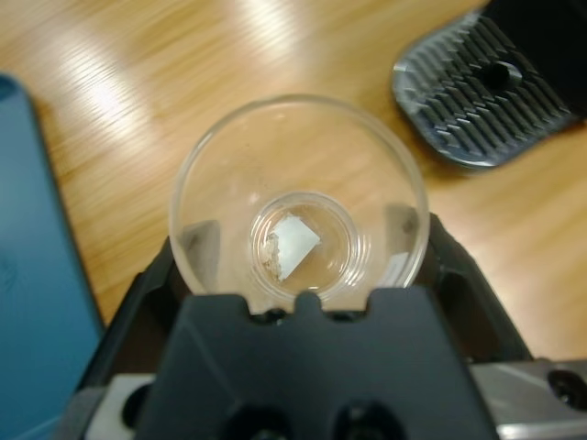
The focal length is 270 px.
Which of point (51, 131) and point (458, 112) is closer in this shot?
point (458, 112)

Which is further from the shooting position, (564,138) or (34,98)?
(34,98)

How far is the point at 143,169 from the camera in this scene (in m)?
0.170

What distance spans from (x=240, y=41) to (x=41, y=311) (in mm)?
210

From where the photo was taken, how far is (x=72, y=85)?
0.183 metres

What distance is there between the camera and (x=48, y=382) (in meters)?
0.152

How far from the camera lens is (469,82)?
14.2 centimetres

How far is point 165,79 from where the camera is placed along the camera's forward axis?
0.590 feet

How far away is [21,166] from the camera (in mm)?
174

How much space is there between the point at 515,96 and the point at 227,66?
169mm

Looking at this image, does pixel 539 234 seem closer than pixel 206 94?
Yes

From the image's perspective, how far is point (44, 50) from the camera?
19.0cm

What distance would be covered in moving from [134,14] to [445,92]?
8.53 inches

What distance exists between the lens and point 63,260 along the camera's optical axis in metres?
0.163

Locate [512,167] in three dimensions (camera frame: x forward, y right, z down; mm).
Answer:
(159, 125, -41)

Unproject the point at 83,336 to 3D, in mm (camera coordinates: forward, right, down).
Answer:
(155, -125, 57)
